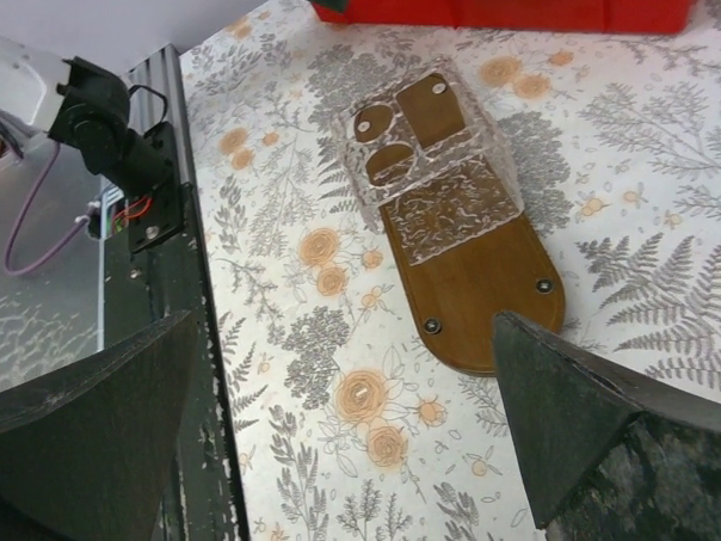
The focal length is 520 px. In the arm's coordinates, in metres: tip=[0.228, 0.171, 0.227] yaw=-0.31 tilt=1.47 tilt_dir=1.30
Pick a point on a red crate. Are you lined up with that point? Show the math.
Red crate: at (621, 0)
Going straight down, the gripper lands at: (489, 472)
Offset right in the image ≈ 0.168 m
Offset up in the image ≈ 0.338 m
Image right, in the arm's axes = (cos(yaw), sin(yaw)) = (cos(-0.31), sin(-0.31)) = (0.952, -0.305)
Image up, in the arm's axes = (-sin(yaw), cos(yaw)) = (0.305, 0.952)
Move = offset right × image right + offset up × image up = 0.168 × (0.952, -0.305) + 0.338 × (0.305, 0.952) = (0.263, 0.271) m
Target = tip + move = (0.228, 0.171) + (0.263, 0.271) = (0.491, 0.442) m
Distance to move = √(0.263² + 0.271²) = 0.378 m
Lined up (within 0.02 m)? 0.378 ≥ 0.02, so no
